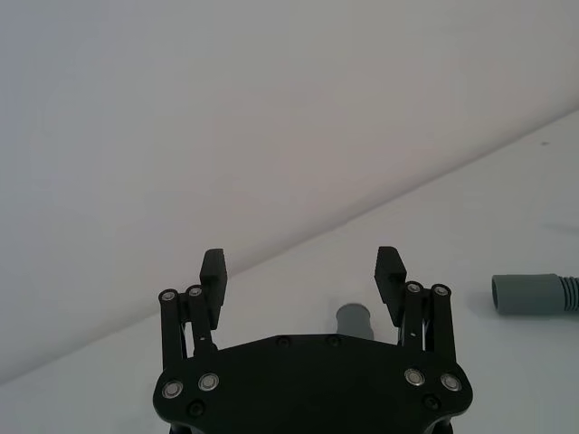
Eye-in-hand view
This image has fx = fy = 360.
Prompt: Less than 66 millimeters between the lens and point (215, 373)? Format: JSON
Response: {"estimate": false}

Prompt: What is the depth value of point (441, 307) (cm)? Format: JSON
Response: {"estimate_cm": 11.9}

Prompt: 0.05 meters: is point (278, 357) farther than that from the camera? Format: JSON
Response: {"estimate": true}

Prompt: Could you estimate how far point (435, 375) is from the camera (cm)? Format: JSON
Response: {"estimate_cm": 8.8}

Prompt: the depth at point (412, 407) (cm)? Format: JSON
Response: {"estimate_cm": 8.0}

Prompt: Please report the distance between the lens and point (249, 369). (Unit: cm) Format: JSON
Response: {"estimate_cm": 8.9}

